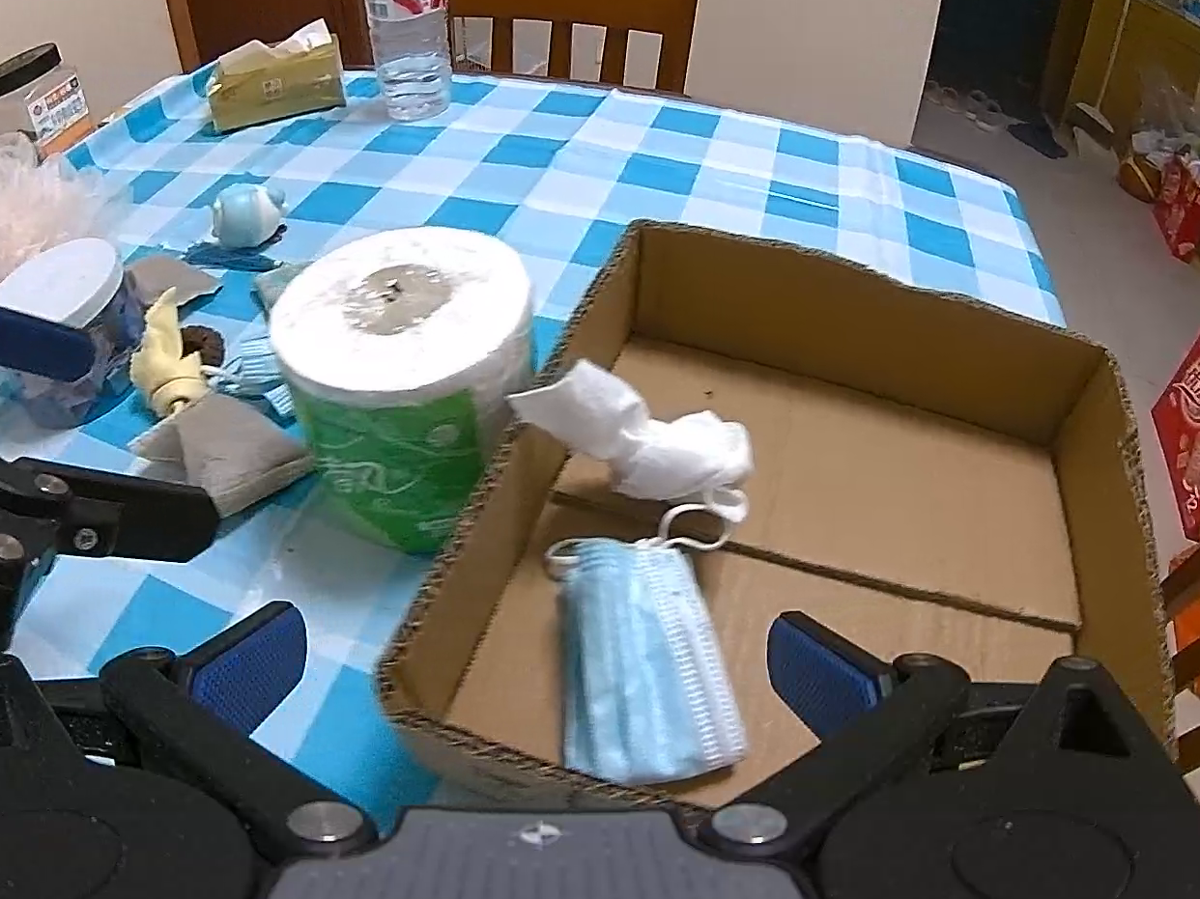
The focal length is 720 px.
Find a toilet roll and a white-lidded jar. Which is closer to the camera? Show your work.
Toilet roll: at (405, 383), depth ≈ 23.5 cm
White-lidded jar: at (67, 292), depth ≈ 33.4 cm
Compare the depths: 23.5 < 33.4
Closer to the camera: toilet roll
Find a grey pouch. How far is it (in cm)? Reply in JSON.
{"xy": [221, 451], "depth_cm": 31.4}
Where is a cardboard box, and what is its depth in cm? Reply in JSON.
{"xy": [854, 287], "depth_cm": 31.0}
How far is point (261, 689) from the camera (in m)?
0.113
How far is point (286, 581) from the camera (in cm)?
29.7
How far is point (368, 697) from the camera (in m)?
0.263
